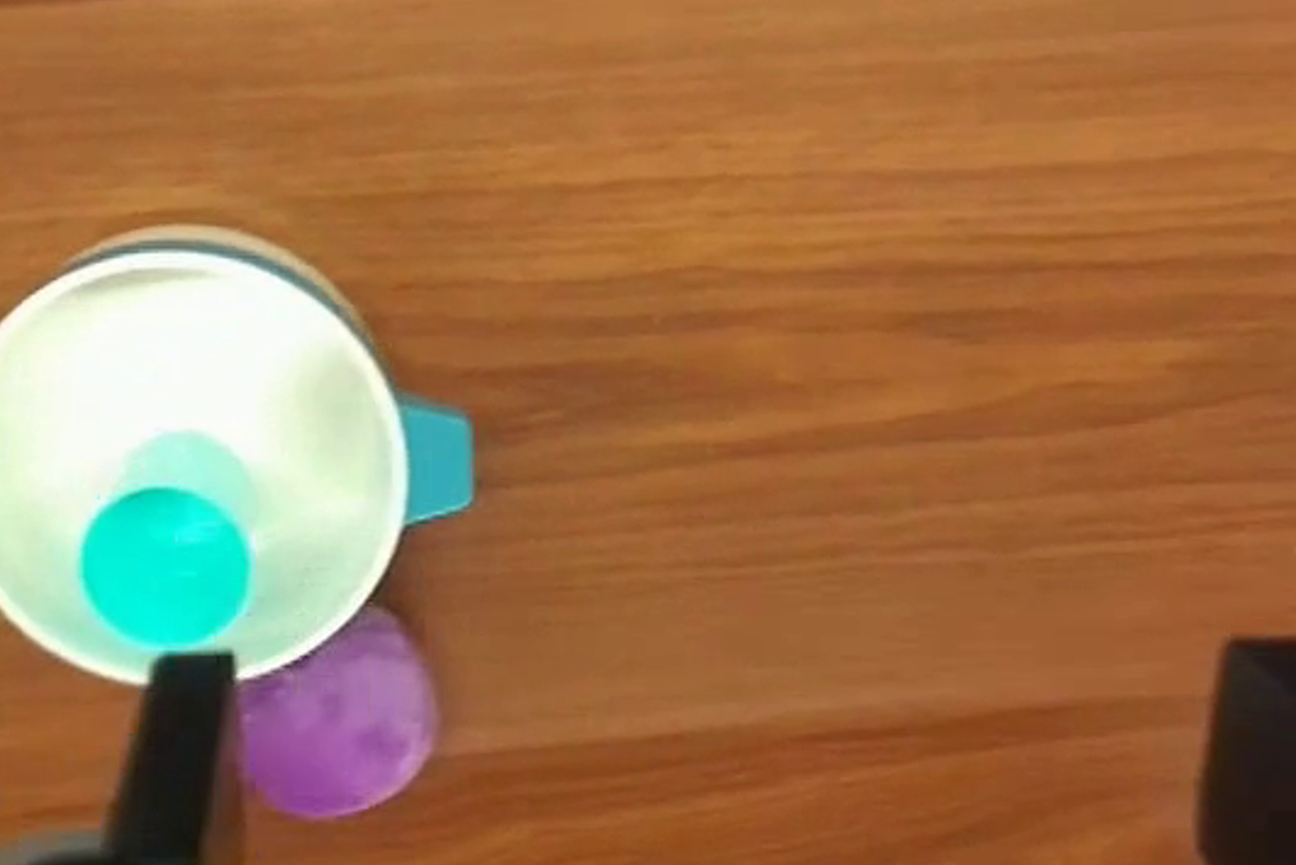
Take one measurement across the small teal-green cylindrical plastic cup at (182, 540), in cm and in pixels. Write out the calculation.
Physical size ≈ 4.5 cm
Edge pixels: (84, 538), (250, 543)
Size in the image = √((250 − 84)² + (543 − 538)²) = 166 px
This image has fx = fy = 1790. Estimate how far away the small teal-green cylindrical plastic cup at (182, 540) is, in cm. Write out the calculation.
Distance from the camera = focal length × physical size ÷ size in the image = 1790 × 4.5 ÷ 166 = 48.5 cm
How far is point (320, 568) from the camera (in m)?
0.527
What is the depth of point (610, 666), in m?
0.572
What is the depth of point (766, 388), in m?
0.540
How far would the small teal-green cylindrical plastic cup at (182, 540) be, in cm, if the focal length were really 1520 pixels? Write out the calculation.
Distance from the camera = focal length × physical size ÷ size in the image = 1520 × 4.5 ÷ 166 = 41.2 cm
